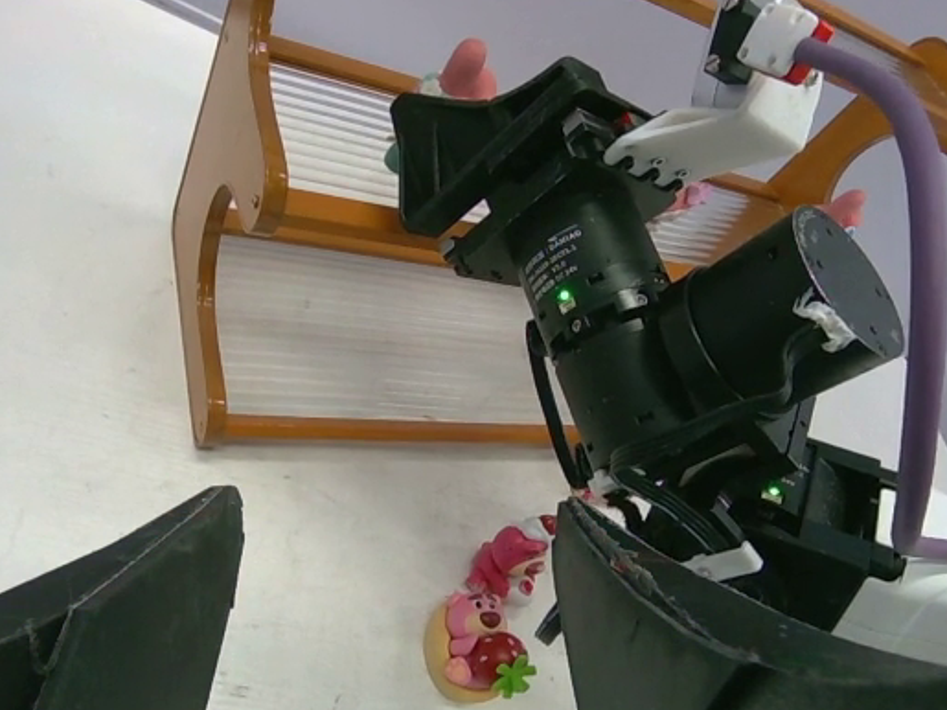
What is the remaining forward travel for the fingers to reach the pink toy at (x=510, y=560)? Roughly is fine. 0.13 m
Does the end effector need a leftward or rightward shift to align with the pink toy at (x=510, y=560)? right
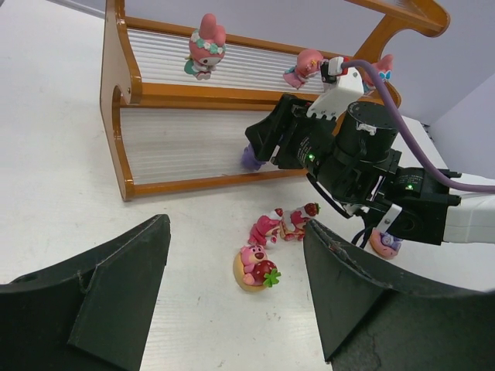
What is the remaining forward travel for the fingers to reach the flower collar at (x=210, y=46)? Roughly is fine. 0.26 m
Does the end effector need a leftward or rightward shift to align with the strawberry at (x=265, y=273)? right
